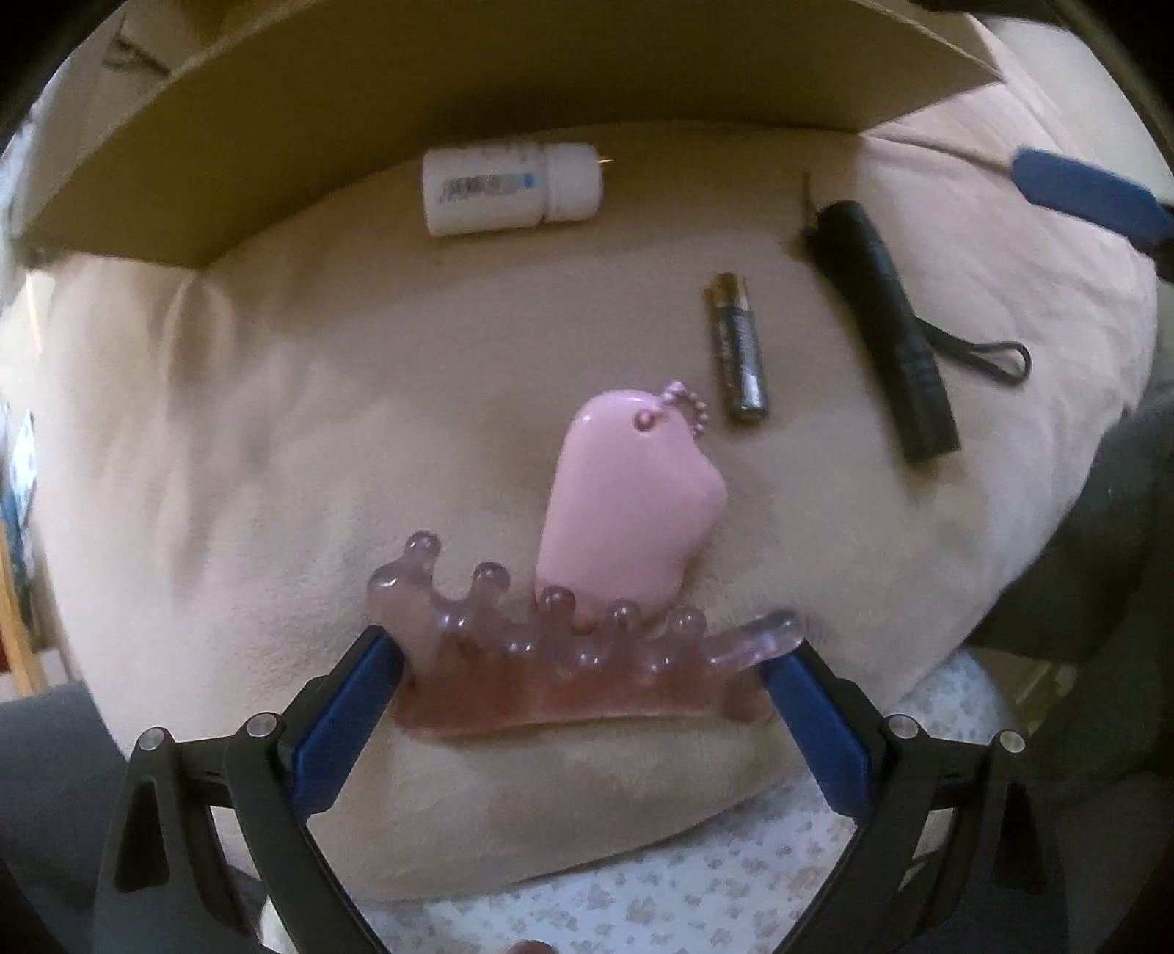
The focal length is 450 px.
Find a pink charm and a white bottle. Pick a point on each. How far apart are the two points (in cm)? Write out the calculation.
Pink charm: at (637, 501), depth: about 8.7 cm
White bottle: at (486, 187), depth: about 8.7 cm
Gap in the image plane: about 8.2 cm
Depth gap = 8.7 - 8.7 = 0.0 cm
Straight-line distance = sqrt(gap in the image plane^2 + depth gap^2) = sqrt(8.2^2 + 0.0^2) = 8.2 cm
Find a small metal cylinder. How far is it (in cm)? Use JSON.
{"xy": [735, 336], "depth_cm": 10.1}
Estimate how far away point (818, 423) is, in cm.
10.6
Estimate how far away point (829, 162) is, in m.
0.110
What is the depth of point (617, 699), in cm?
9.4
